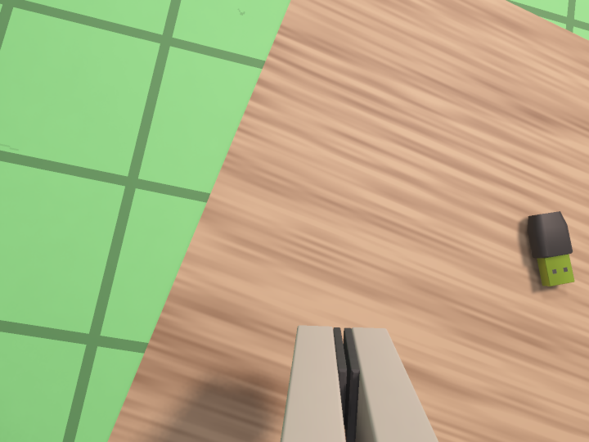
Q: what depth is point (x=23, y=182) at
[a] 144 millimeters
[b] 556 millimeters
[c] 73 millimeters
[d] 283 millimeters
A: a
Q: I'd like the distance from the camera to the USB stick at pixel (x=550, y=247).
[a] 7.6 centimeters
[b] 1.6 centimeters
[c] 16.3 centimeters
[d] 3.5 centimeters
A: c
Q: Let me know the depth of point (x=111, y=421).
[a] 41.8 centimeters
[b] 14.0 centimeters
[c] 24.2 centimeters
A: b
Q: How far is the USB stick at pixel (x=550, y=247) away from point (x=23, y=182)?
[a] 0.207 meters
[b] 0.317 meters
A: a
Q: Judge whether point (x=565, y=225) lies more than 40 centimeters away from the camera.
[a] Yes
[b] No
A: b
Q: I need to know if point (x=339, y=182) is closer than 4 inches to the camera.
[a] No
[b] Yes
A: a
